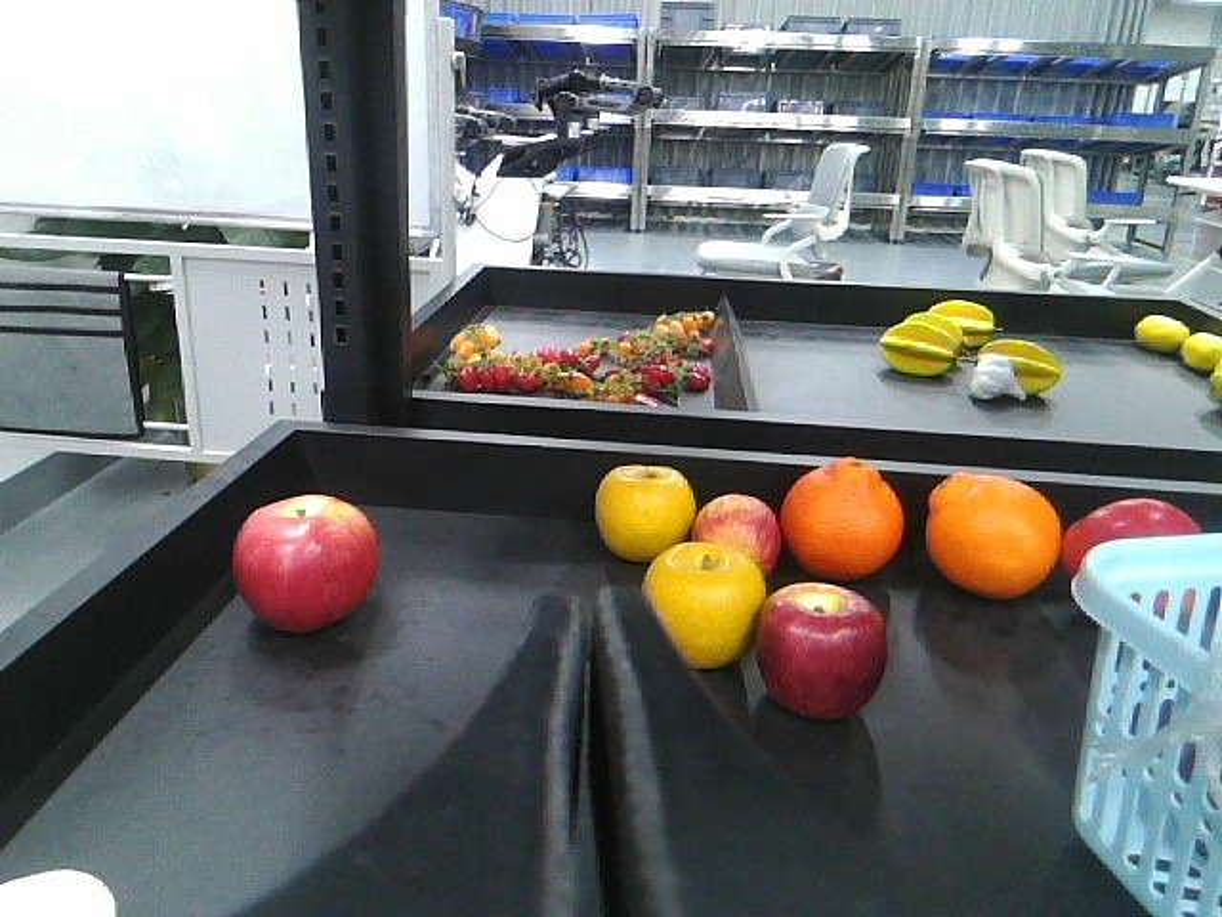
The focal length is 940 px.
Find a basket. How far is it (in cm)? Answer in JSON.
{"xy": [1154, 726], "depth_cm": 42.3}
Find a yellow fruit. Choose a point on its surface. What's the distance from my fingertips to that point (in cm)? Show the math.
Where the fingertips would meet: pixel (589, 659), depth ≈ 12.0 cm
Yellow fruit: pixel (703, 602), depth ≈ 60.7 cm
Ahead = object depth - fingertip depth = 60.7 - 12.0 = 48.7 cm
Right of the fingertips ≈ 7.4 cm
Down from the fingertips ≈ 8.4 cm
Straight-line distance = sqrt(ahead^2 + right^2 + down^2) = sqrt(48.7^2 + 7.4^2 + 8.4^2) = 50.0 cm
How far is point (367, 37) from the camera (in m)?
0.78
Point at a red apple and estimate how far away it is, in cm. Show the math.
Location: (823, 648)
Opposite edges: (821, 583), (821, 719)
Apparent size = 719 - 583 = 136 px
Real size ≈ 8.2 cm
Depth = focal length * real size / apparent size = 940 * 8.2 / 136 = 56.7 cm
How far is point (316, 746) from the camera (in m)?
0.54
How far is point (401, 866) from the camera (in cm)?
6.2
